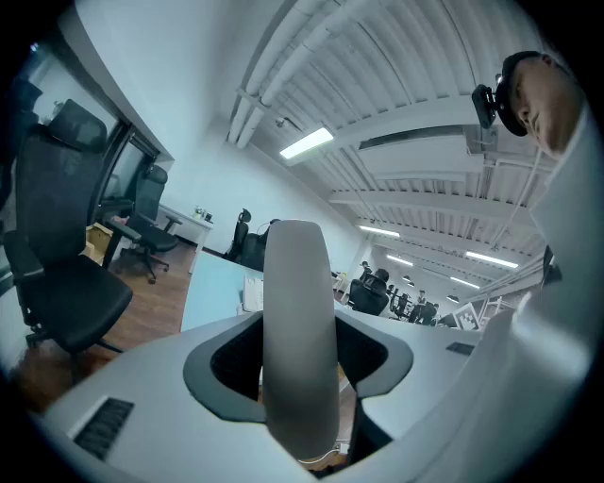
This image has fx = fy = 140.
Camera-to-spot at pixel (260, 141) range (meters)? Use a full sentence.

The spot at pixel (260, 141) has a depth from the camera of 2.60 m.

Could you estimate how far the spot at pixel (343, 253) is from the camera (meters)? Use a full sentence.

The spot at pixel (343, 253) lies at roughly 4.67 m from the camera.

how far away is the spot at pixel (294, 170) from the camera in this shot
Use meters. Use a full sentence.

The spot at pixel (294, 170) has a depth from the camera of 3.24 m.

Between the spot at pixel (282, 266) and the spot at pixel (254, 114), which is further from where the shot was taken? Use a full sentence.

Of the spot at pixel (254, 114) and the spot at pixel (282, 266), the one farther from the camera is the spot at pixel (254, 114).

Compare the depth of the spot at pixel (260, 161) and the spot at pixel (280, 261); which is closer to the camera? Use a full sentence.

Weighing the spot at pixel (260, 161) against the spot at pixel (280, 261) for camera distance, the nearer is the spot at pixel (280, 261).

